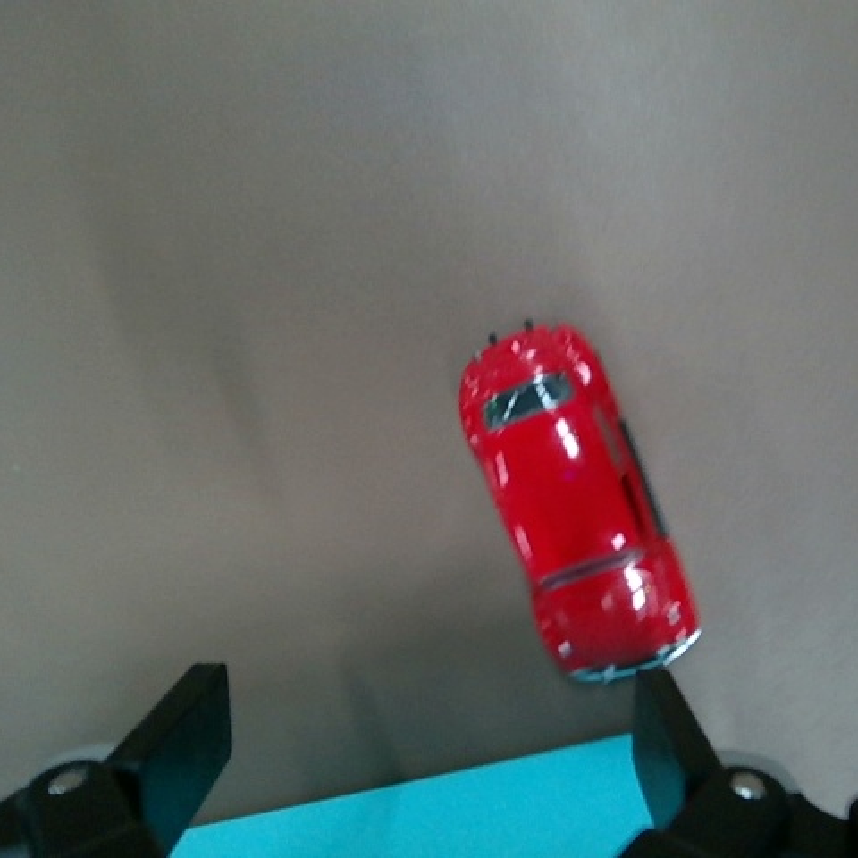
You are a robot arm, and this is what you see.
The lateral move that lines the hand up with the toy at (572,519) is 1.4in to the right.
To line up on the toy at (572,519), the camera view shows the gripper should go up.
The approach-axis offset between the TCP and the toy at (572,519) is 0.9in.
